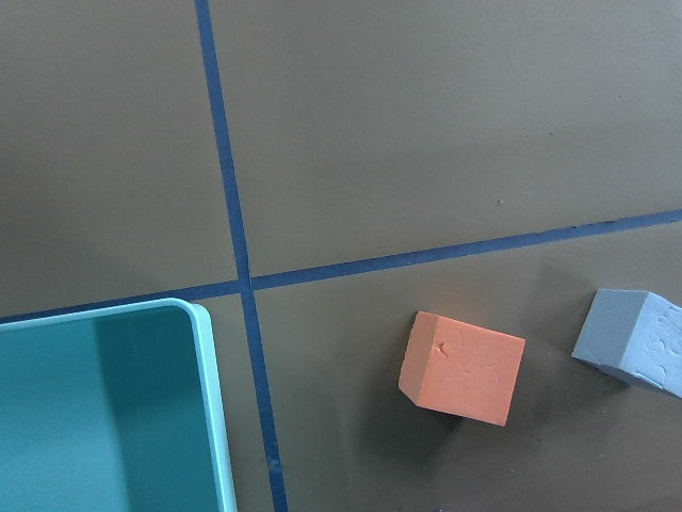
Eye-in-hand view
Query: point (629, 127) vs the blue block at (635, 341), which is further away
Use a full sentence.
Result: Checking point (629, 127) against the blue block at (635, 341), the farther from the camera turns out to be point (629, 127).
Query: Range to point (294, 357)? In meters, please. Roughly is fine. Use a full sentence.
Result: The z-distance from the camera to point (294, 357) is 0.37 meters.
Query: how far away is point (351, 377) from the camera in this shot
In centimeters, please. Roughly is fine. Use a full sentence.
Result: The distance between the lens and point (351, 377) is 38 centimeters.
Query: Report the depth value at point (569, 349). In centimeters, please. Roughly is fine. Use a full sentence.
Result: Point (569, 349) has a depth from the camera of 40 centimeters.
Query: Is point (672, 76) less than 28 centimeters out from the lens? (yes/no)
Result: No
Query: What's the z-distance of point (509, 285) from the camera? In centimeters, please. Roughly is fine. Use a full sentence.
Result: From where the picture was taken, point (509, 285) is about 39 centimeters away.
